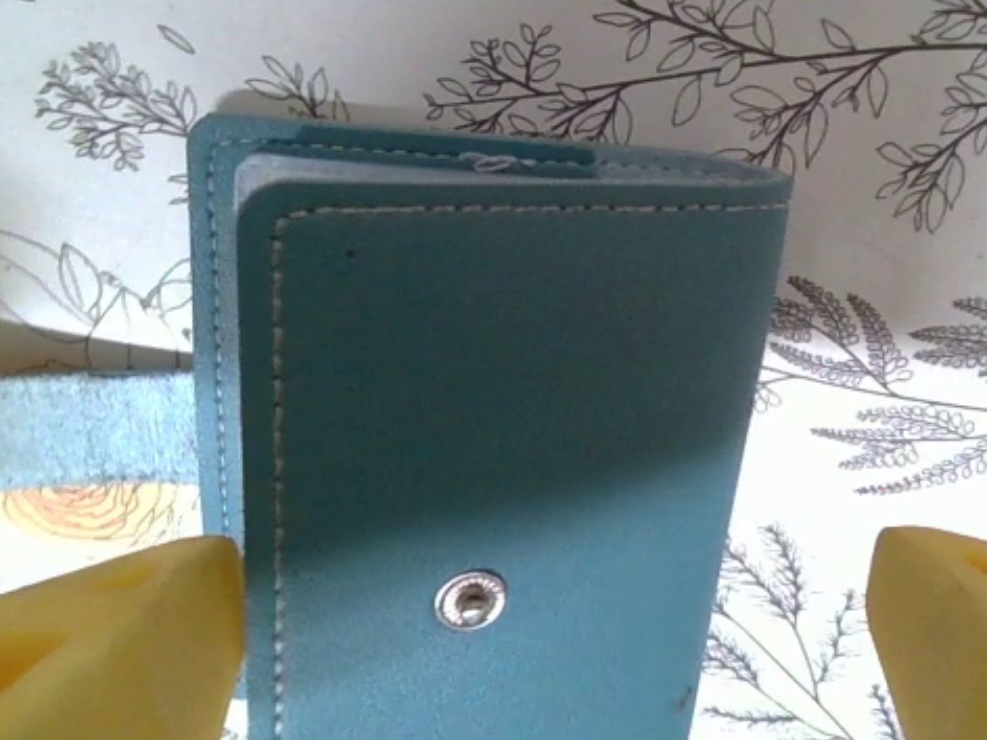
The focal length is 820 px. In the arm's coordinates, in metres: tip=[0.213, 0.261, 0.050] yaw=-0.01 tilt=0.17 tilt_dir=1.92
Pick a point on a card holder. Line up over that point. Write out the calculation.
Card holder: pixel (475, 373)
Where the gripper would land: (562, 538)
Offset right in the picture ≈ -0.008 m
Offset up in the picture ≈ 0.024 m
Picture right, in the arm's axes = (cos(yaw), sin(yaw)) = (cos(-0.01), sin(-0.01)) = (1.000, -0.010)
Picture up, in the arm's axes = (-sin(yaw), cos(yaw)) = (0.010, 1.000)
Move = offset right * picture right + offset up * picture up = -0.008 * (1.000, -0.010) + 0.024 * (0.010, 1.000) = (-0.008, 0.024) m
Target = tip + move = (0.213, 0.261) + (-0.008, 0.024) = (0.205, 0.285) m
Distance to move = sqrt((-0.008)^2 + 0.024^2) = 0.025 m
Lined up before the move (within 0.02 m)? 0.025 >= 0.02, so no
